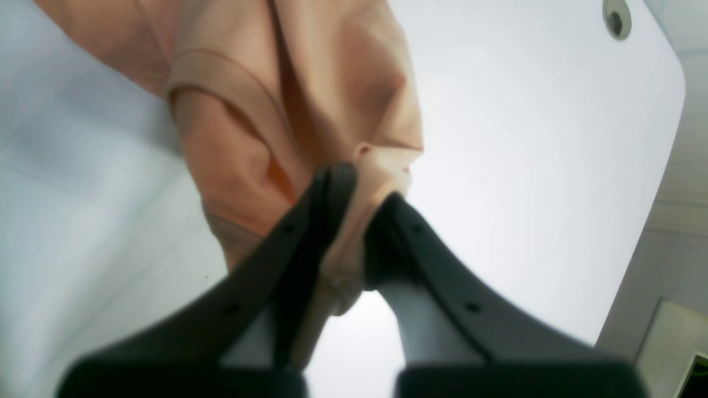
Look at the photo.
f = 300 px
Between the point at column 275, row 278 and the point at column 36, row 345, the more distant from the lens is the point at column 36, row 345.
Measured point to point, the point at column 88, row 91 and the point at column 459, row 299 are 11 inches apart.
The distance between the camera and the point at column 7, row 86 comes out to 8 inches.
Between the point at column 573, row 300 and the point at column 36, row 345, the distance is 23 inches.
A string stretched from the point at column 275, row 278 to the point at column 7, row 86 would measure 10 inches.
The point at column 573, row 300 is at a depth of 17 inches.
